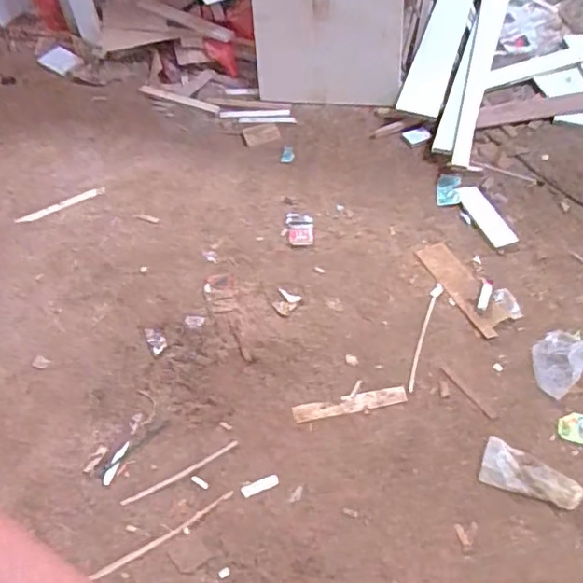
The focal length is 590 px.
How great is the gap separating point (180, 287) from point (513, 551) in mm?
1150

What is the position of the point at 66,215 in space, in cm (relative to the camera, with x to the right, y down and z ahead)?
(-79.9, -27.2, 214.1)

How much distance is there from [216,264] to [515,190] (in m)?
1.044

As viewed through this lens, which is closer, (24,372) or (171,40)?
(24,372)

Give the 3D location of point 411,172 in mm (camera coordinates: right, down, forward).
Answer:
(414, -410, 2018)

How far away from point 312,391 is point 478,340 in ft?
1.566

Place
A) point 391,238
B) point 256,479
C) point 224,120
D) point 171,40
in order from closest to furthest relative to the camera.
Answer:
point 256,479
point 391,238
point 224,120
point 171,40

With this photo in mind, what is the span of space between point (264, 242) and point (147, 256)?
0.379 m

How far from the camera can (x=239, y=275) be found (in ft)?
5.991

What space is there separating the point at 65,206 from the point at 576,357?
175.2cm

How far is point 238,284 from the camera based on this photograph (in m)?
1.811

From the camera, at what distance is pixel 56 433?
5.071 feet

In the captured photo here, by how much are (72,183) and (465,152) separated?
1.449 m

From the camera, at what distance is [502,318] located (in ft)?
5.359

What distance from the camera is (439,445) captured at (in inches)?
55.38

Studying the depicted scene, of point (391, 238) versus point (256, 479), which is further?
point (391, 238)

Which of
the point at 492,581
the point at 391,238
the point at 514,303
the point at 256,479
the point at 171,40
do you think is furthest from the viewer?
the point at 171,40

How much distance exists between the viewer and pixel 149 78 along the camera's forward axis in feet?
8.744

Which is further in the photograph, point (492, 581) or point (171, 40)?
point (171, 40)

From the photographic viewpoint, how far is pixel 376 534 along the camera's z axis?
1.297 metres

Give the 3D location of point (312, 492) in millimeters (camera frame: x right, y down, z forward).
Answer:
(48, 467, 1375)

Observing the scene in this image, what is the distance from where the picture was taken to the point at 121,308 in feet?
5.905

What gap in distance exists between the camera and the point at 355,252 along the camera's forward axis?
1.837 metres
